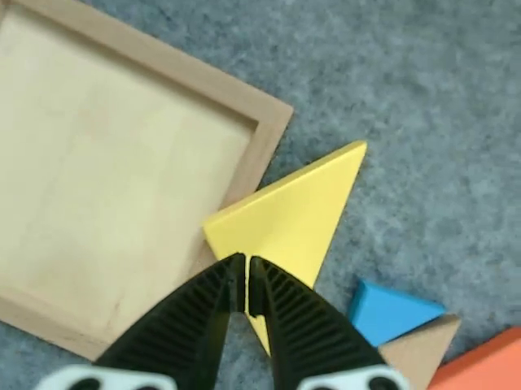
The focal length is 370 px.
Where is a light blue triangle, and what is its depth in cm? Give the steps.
Position in the image: (384, 313)
Edges: (387, 341), (402, 292)
Size in the image = sqrt((402 - 387)^2 + (341 - 292)^2) = 51 px
Actual size ≈ 2.0 cm
Distance = focal length * actual size / size in the image = 370 * 2.0 / 51 = 14.5 cm
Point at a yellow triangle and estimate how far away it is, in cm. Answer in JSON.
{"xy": [285, 223], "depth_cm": 13.3}
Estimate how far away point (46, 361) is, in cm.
15.1
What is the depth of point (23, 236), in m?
0.143
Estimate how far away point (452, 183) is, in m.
0.145
